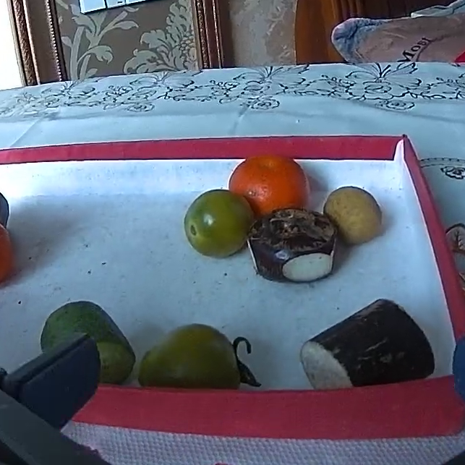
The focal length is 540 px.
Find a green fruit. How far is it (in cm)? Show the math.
Location: (218, 223)
Edges: (203, 255), (231, 192)
Size in pixels = √((231 − 203)² + (255 − 192)²) = 69 px
Actual size ≈ 3.4 cm
Distance = focal length × actual size ÷ size in pixels = 540 × 3.4 ÷ 69 = 26.6 cm
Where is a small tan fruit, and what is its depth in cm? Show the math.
Location: (352, 215)
Edges: (338, 188), (372, 240)
Size in pixels = √((372 − 338)² + (240 − 188)²) = 62 px
Actual size ≈ 3.1 cm
Distance = focal length × actual size ÷ size in pixels = 540 × 3.1 ÷ 62 = 27.0 cm
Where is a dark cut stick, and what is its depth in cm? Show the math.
Location: (368, 346)
Edges: (300, 354), (425, 335)
Size in pixels = √((425 − 300)² + (354 − 335)²) = 126 px
Actual size ≈ 4.3 cm
Distance = focal length × actual size ÷ size in pixels = 540 × 4.3 ÷ 126 = 18.4 cm
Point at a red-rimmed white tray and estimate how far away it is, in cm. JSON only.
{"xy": [262, 411], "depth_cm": 16.4}
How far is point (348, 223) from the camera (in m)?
0.264
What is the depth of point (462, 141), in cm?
39.3
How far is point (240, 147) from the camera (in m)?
0.328
